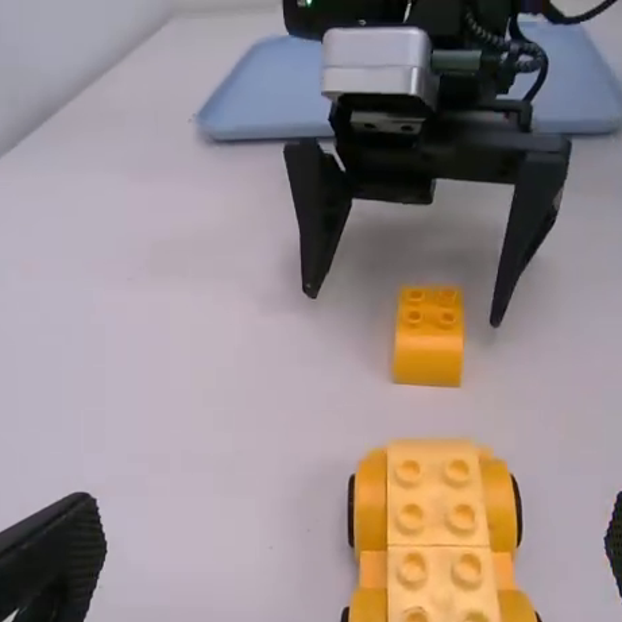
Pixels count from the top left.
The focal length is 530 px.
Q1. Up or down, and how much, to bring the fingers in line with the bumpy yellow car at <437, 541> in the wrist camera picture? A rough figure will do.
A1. Jog 6 cm down.

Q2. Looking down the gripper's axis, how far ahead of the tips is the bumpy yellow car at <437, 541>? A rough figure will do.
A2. The bumpy yellow car at <437, 541>: 5 cm.

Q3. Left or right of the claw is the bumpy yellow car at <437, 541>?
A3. Right, I think.

